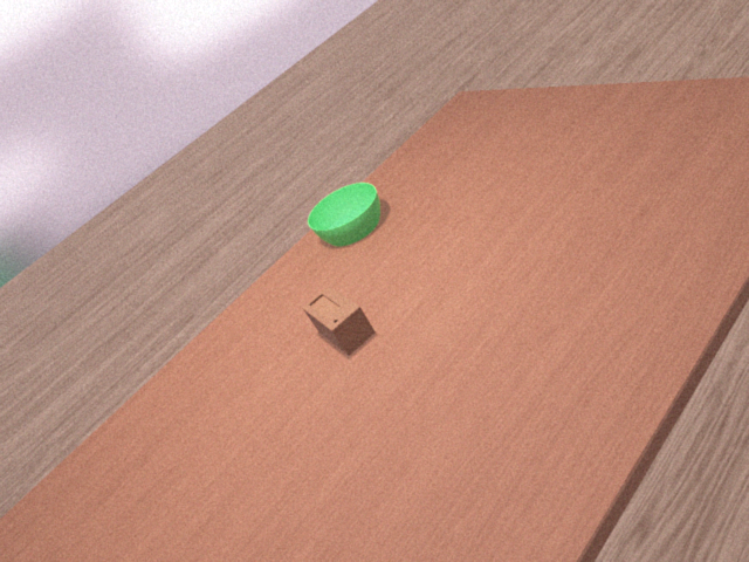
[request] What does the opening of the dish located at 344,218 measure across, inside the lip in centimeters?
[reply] 13.6
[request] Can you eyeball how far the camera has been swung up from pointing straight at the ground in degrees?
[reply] 56
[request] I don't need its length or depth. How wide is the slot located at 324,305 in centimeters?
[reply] 2.6
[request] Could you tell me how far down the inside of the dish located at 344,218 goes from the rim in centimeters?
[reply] 4.6
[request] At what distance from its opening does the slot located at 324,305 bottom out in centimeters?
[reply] 0.5
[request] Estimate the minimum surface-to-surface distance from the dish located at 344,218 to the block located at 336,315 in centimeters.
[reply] 16.6
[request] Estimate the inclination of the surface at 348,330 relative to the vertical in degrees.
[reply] 0
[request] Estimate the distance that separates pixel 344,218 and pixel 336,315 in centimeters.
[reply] 35.4
